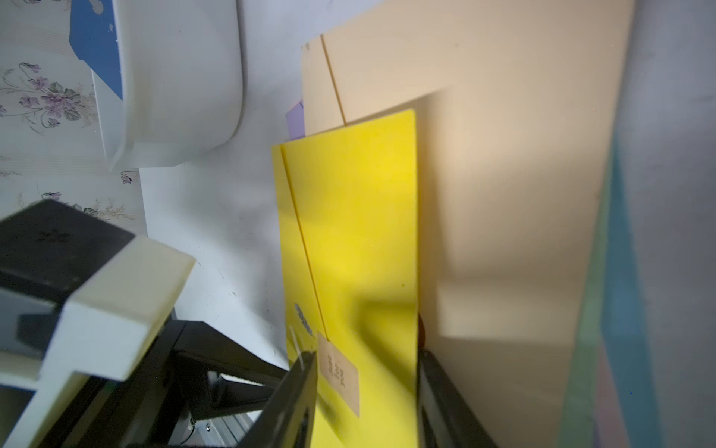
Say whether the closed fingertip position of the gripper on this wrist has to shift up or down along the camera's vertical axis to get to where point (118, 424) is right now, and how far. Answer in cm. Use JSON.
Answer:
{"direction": "down", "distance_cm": 2.2}

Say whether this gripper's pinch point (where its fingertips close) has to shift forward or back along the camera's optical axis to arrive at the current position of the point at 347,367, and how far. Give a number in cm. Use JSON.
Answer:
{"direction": "forward", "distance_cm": 3.3}

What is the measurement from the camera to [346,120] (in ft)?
0.351

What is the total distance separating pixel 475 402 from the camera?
0.291 feet

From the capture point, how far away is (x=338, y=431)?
0.140 meters

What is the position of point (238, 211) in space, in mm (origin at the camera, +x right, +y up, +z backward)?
(-101, 9, -208)

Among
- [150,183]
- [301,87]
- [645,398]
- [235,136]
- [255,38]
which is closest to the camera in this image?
[645,398]

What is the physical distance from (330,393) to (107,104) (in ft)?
1.222

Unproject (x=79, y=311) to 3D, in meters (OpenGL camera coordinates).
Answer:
(-0.075, -0.022, -0.067)

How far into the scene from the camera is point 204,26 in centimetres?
15.2

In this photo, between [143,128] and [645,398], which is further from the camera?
[143,128]

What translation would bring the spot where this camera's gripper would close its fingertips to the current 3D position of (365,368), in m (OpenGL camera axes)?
(0.002, -0.013, -0.022)

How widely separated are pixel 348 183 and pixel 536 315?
3.00 inches

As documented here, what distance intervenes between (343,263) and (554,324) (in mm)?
79

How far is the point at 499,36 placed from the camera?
0.069 metres

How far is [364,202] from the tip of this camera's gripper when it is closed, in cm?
5.8

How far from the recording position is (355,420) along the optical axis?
0.128 meters

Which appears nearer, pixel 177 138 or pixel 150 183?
pixel 177 138

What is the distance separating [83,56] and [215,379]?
0.326 meters

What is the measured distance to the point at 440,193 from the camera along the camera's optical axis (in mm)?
87

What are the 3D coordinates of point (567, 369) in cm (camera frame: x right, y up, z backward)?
(5.8, -3.8, -7.0)

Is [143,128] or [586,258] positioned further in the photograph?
[143,128]

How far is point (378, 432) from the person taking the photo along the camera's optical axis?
115 mm

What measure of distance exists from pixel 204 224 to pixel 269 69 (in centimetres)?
18.7

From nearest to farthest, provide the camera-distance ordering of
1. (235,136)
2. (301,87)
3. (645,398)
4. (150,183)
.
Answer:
(645,398), (301,87), (235,136), (150,183)

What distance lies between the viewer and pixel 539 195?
2.69 inches

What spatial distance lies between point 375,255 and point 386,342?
0.113 ft
